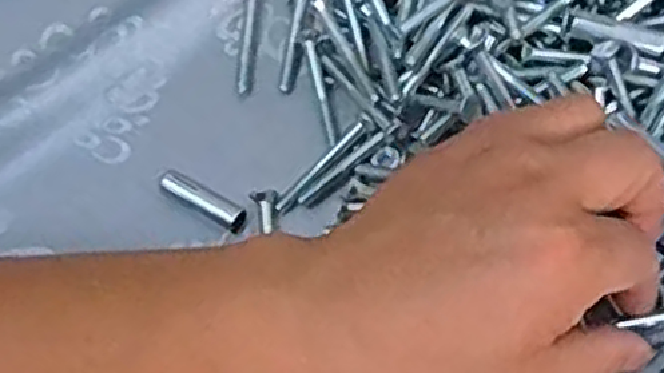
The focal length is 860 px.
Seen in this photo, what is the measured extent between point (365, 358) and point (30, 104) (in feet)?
0.71

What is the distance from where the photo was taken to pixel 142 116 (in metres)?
0.40

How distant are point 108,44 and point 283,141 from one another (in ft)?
0.31

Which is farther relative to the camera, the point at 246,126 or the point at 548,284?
the point at 246,126

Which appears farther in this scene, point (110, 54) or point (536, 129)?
point (110, 54)

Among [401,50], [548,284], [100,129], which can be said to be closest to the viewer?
[548,284]

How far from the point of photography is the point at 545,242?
25.7 cm

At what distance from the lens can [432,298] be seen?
0.866 ft

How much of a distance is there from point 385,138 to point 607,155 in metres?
0.11

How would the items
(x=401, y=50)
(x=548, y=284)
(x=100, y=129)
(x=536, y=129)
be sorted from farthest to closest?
(x=100, y=129), (x=401, y=50), (x=536, y=129), (x=548, y=284)

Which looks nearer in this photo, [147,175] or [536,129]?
[536,129]

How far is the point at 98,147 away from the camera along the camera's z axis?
1.315 ft

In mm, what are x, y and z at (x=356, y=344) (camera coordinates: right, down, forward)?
(8, 48, 269)

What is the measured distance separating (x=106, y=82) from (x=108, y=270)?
12.8 centimetres

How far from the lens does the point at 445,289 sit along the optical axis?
26.3 cm

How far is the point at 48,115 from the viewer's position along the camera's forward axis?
0.40 m

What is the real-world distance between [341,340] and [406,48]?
0.14 meters

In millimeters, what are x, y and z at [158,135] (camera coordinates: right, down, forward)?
(-78, -23, 400)

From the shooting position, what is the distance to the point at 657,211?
1.001 feet

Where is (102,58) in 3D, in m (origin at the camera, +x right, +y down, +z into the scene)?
(-0.105, -0.059, 0.408)

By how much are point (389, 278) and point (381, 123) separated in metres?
0.12

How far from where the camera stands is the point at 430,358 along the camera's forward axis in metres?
0.27

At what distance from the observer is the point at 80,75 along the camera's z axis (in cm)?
40.6
